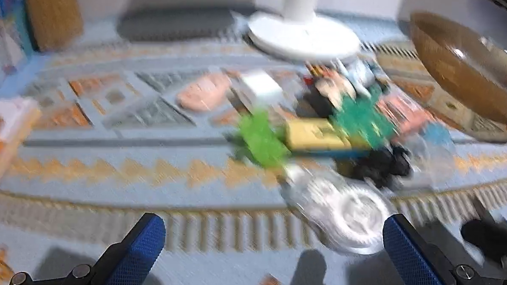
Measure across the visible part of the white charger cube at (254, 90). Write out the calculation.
Physical size ≈ 3.8 cm
Edges: (237, 96), (277, 83)
Size in pixels = sqrt((277 - 237)^2 + (96 - 83)^2) = 42 px
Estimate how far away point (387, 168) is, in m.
0.18
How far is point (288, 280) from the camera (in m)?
0.13
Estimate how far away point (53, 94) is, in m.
0.22
